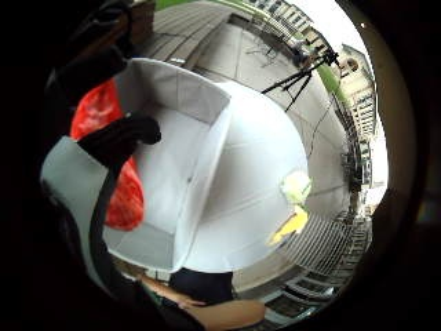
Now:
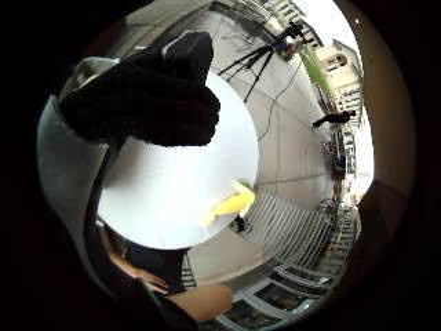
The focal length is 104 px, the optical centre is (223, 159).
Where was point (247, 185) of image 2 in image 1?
[299, 207]
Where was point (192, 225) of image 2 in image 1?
[260, 246]
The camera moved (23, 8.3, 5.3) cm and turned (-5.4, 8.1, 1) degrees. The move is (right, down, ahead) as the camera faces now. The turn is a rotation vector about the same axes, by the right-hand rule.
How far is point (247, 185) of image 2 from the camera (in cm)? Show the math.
Same point in image 1: (299, 207)
Lens distortion: too large to triangulate
Estimated depth ≈ 45.9 cm
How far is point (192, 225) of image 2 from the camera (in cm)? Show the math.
Same point in image 1: (260, 246)
Lens distortion: too large to triangulate
Estimated depth ≈ 34.0 cm
